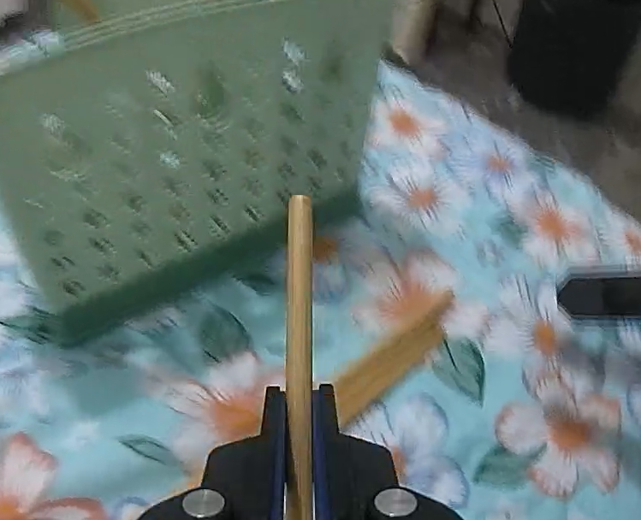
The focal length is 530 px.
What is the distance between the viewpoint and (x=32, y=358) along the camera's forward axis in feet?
0.683

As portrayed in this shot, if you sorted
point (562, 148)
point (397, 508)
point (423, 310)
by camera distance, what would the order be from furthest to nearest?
point (562, 148)
point (423, 310)
point (397, 508)

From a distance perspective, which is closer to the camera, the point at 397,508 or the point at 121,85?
the point at 397,508

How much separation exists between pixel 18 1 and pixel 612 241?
1985 mm

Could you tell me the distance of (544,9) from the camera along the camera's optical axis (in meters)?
1.186

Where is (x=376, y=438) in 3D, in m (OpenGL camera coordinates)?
(0.024, -0.074, -0.209)

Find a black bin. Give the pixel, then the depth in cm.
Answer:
(579, 28), 114.7 cm

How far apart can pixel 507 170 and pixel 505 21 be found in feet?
5.460

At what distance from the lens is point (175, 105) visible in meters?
0.186

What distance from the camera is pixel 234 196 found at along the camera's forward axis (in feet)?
0.783

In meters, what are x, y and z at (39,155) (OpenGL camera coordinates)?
(-0.097, 0.037, -0.162)

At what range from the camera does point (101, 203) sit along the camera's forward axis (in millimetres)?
194

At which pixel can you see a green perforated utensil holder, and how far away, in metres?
(193, 139), 0.203 metres

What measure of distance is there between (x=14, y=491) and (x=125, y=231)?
11.8 centimetres

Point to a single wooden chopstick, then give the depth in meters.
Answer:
[297,310], 0.131 meters

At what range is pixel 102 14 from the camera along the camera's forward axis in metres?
0.192

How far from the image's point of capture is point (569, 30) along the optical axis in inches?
46.02

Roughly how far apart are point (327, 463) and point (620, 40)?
1466 mm

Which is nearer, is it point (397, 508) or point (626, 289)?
point (397, 508)

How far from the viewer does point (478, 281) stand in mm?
273
